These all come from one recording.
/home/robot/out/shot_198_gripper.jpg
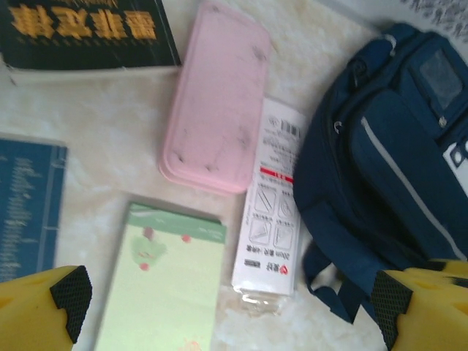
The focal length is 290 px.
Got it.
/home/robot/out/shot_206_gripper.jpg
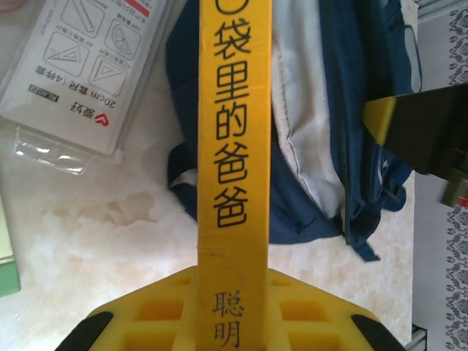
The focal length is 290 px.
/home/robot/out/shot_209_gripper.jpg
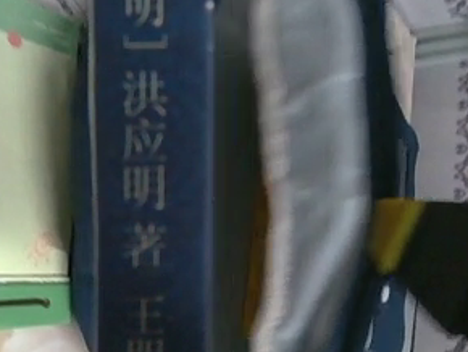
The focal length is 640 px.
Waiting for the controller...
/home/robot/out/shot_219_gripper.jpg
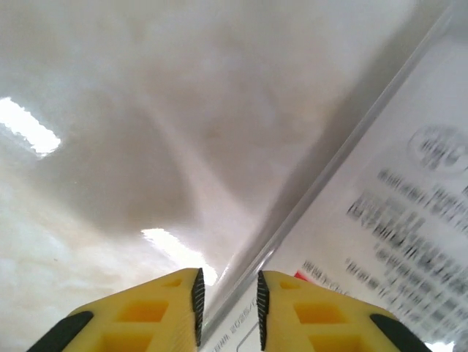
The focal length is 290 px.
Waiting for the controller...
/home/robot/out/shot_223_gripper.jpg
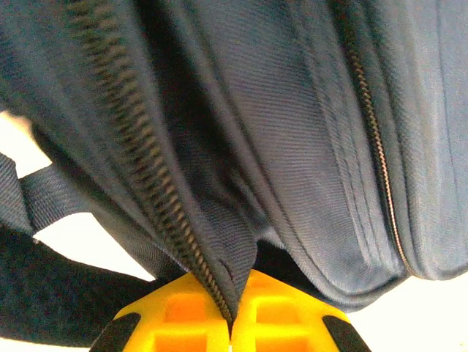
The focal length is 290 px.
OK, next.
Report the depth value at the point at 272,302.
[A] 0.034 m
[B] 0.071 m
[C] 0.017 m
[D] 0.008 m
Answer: [B] 0.071 m
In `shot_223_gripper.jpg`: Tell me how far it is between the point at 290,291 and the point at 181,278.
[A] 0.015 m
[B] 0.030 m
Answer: [B] 0.030 m
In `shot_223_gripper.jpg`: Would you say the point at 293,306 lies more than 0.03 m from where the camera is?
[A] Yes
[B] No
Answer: [A] Yes
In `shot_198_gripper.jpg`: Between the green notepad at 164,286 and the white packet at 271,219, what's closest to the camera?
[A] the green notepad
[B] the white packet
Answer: [A] the green notepad
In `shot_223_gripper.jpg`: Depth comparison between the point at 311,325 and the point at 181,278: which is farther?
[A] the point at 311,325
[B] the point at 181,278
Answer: [B] the point at 181,278
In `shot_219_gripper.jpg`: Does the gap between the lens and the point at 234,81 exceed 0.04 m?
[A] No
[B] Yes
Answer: [B] Yes
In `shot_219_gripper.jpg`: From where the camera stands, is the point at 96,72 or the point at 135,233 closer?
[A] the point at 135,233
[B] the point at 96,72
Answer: [B] the point at 96,72
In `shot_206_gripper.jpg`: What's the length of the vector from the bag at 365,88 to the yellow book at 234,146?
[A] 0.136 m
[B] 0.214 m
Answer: [B] 0.214 m
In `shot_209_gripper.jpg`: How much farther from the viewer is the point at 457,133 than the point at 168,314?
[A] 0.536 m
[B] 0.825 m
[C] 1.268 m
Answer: [B] 0.825 m
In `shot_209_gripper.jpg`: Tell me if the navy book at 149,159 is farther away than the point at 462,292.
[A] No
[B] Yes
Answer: [A] No
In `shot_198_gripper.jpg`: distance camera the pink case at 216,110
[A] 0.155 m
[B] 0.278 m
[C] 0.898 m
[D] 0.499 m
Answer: [B] 0.278 m
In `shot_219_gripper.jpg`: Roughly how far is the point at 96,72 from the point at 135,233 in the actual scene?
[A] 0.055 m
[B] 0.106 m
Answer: [A] 0.055 m
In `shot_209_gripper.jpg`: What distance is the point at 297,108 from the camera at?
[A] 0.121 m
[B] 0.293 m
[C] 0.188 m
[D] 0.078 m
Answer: [B] 0.293 m
